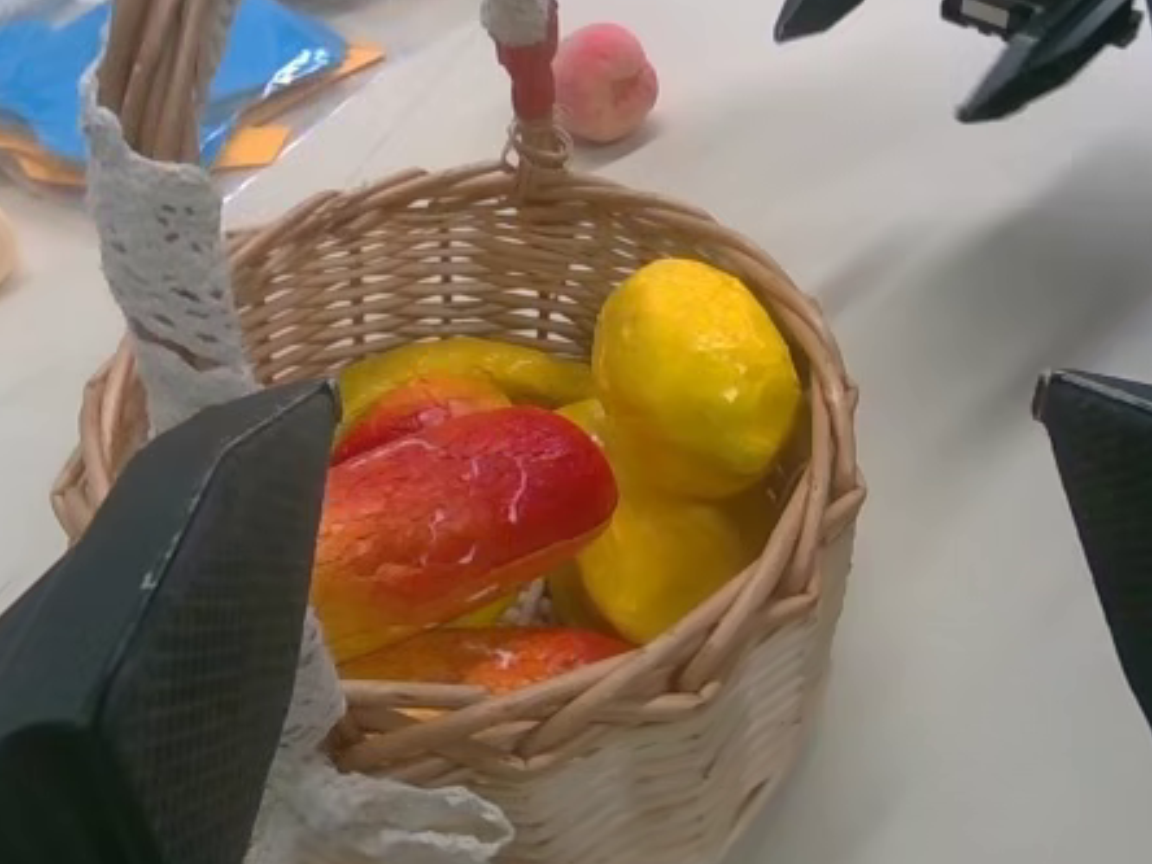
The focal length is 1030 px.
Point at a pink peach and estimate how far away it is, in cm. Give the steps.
Position in the image: (605, 73)
Opposite edges: (592, 28), (620, 138)
Size in pixels = √((620 - 592)² + (138 - 28)²) = 114 px
Actual size ≈ 5.7 cm
Depth = focal length × actual size / size in pixels = 1030 × 5.7 / 114 = 51.5 cm
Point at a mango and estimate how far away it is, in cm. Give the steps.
Position in the image: (465, 507)
Opposite edges: (420, 430), (487, 602)
Size in pixels = √((487 - 420)² + (602 - 430)²) = 185 px
Actual size ≈ 4.4 cm
Depth = focal length × actual size / size in pixels = 1030 × 4.4 / 185 = 24.5 cm
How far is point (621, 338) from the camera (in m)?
0.276
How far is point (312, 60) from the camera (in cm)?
57.7
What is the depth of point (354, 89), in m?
0.590
